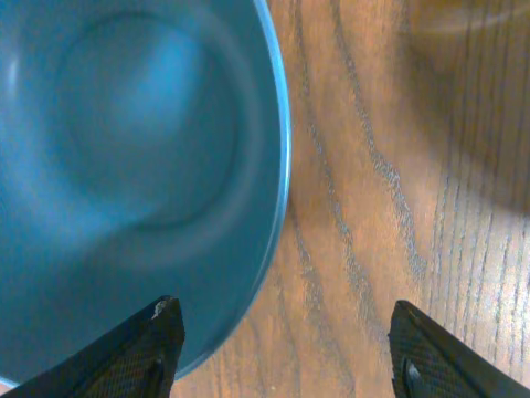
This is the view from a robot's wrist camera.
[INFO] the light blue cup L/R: left
